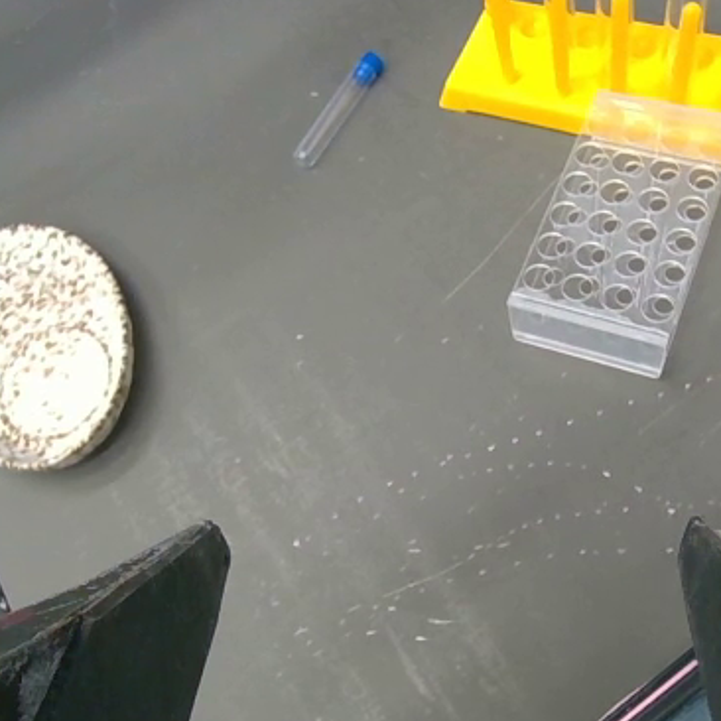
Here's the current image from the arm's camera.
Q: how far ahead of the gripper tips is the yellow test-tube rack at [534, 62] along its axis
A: ~364 millimeters
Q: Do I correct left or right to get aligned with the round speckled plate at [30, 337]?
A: Left
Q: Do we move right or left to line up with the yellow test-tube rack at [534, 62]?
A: Right
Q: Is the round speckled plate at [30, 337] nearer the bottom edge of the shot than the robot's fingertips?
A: No
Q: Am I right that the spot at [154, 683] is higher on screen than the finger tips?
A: No
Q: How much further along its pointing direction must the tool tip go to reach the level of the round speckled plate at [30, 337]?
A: ~238 millimeters
